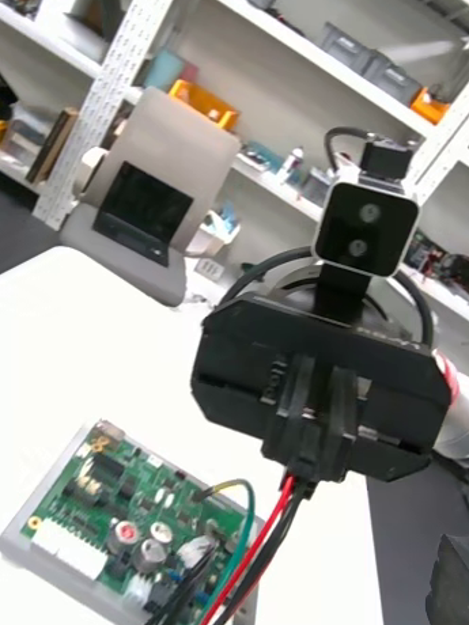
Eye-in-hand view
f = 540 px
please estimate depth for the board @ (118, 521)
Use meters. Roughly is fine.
0.4 m
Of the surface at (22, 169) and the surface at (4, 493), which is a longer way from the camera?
the surface at (22, 169)
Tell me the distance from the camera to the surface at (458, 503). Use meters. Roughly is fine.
2.7 m
